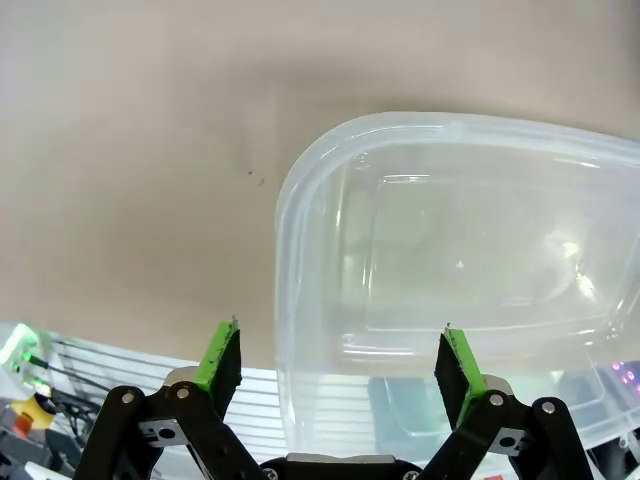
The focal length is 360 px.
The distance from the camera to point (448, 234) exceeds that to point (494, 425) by 0.135m.
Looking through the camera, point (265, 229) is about 0.217m away.
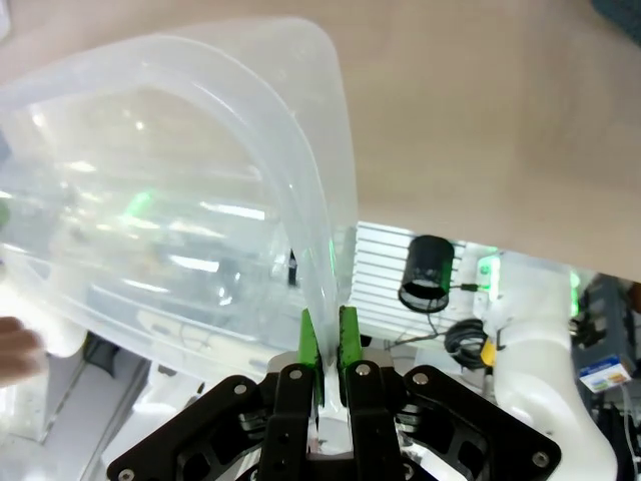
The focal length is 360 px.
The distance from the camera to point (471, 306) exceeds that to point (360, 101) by 0.329m.
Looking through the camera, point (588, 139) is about 0.241m away.
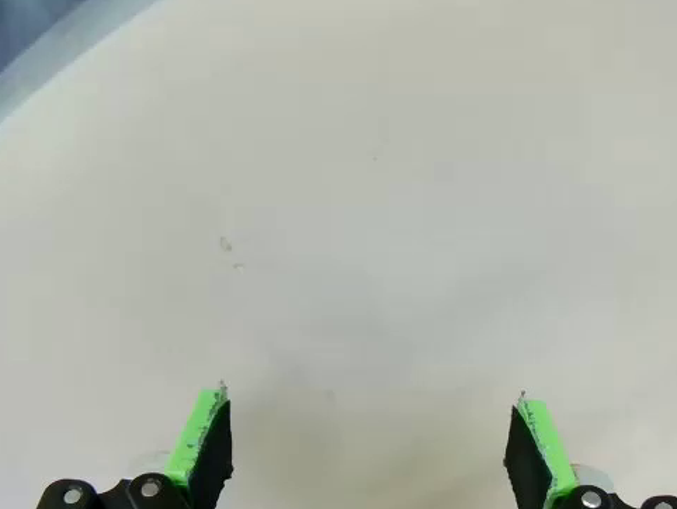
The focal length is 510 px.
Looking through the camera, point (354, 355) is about 0.239m away.
